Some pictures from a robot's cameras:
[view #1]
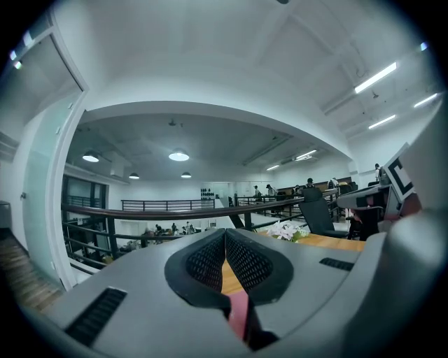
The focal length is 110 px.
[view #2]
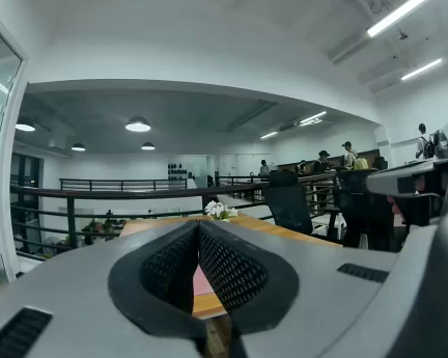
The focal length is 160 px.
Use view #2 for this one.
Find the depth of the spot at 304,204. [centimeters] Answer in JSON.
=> {"value_cm": 172}
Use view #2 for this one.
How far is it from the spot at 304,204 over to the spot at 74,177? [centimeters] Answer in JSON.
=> {"value_cm": 765}
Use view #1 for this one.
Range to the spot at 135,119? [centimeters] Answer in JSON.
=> {"value_cm": 237}
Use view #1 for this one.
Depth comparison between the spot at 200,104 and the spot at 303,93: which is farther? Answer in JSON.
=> {"value": "spot at 303,93"}
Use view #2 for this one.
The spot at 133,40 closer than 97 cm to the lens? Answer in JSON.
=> {"value": false}
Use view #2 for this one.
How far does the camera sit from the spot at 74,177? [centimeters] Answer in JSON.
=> {"value_cm": 480}
